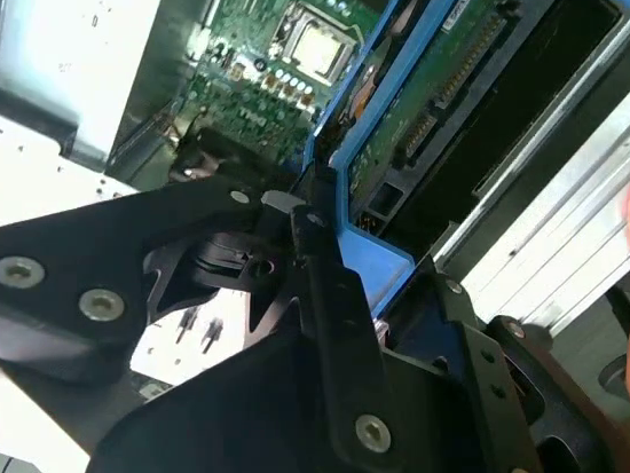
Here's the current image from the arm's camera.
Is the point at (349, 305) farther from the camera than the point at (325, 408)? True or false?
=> True.
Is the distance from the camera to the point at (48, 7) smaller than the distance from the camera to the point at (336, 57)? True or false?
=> True.
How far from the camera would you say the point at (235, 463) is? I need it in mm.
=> 61 mm.
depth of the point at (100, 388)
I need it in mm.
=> 70 mm.
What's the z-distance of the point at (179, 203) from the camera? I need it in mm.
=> 101 mm.
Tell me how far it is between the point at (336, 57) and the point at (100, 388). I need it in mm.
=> 381 mm.
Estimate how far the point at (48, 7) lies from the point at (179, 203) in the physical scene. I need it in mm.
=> 237 mm.
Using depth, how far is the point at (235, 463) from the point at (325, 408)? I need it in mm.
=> 14 mm.
